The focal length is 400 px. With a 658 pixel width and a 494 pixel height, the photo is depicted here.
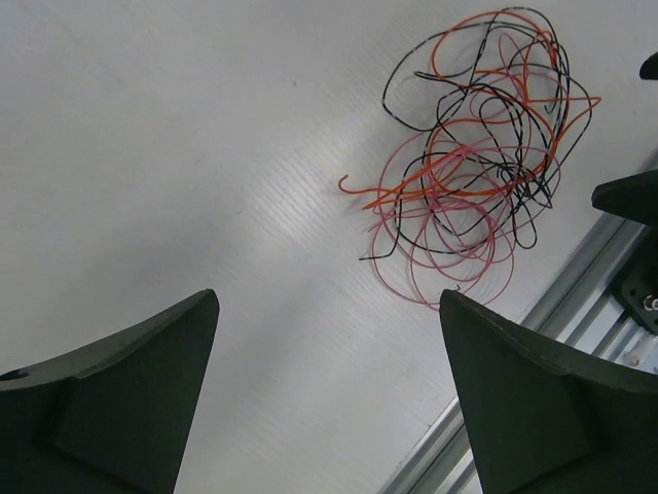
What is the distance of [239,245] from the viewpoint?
0.281 metres

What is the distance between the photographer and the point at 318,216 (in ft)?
0.956

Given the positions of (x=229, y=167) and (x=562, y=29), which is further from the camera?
(x=562, y=29)

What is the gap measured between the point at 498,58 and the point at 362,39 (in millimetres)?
114

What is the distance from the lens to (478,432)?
0.362 feet

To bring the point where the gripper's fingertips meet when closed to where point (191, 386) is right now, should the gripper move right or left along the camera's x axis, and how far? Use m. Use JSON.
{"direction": "left", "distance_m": 0.037}

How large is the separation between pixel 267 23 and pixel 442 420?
32.6 cm

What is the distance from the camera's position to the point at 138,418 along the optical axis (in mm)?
92

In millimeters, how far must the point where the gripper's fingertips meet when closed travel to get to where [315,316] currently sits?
147

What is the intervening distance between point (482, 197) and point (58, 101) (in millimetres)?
304

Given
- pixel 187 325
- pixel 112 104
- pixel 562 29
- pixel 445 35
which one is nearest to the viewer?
pixel 187 325

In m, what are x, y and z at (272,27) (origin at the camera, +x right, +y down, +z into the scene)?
(-0.031, -0.157, 0.280)

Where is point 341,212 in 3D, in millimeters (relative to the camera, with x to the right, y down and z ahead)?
(16, -30, 295)

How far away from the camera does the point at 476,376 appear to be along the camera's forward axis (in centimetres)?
11.2

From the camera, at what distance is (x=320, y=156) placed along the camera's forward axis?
0.952ft

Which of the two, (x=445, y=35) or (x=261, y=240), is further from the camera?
(x=445, y=35)

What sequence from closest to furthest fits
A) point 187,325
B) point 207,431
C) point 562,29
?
point 187,325, point 207,431, point 562,29

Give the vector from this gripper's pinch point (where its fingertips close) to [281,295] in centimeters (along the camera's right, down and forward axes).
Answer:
(-2.5, 1.3, 13.9)

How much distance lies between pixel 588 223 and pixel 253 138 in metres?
0.290

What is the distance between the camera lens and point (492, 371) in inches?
3.96

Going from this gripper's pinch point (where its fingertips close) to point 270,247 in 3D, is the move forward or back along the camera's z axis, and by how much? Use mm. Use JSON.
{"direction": "forward", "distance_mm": 136}

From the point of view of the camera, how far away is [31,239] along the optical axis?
0.842ft

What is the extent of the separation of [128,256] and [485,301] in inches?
10.58

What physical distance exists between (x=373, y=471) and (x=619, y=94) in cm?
37.8

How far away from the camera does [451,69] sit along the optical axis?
12.13 inches

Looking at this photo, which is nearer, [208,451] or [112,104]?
[112,104]

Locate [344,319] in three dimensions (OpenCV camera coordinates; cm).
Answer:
(1.9, 4.9, 29.8)
